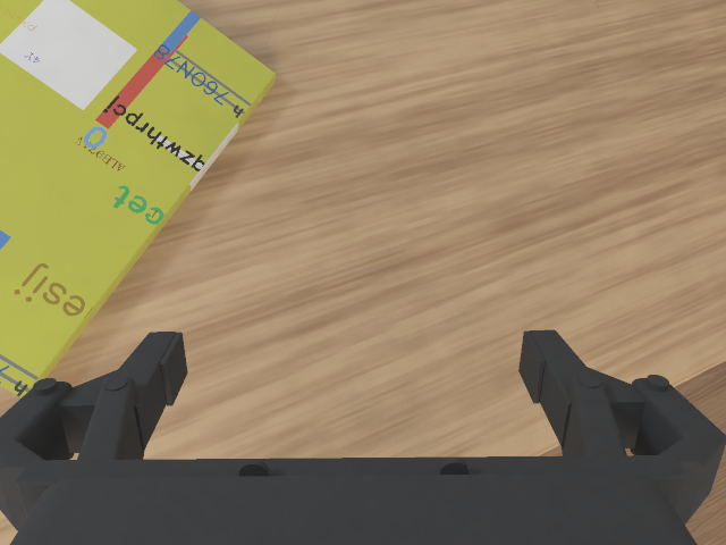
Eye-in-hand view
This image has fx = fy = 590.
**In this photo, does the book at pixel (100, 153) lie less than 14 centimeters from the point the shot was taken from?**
No.

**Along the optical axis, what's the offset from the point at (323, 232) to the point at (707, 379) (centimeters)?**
83.6 centimeters.

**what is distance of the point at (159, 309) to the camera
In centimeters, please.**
30.7 centimeters.

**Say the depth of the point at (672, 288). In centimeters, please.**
40.8 centimeters.

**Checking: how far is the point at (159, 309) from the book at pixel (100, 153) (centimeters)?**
8.4 centimeters.

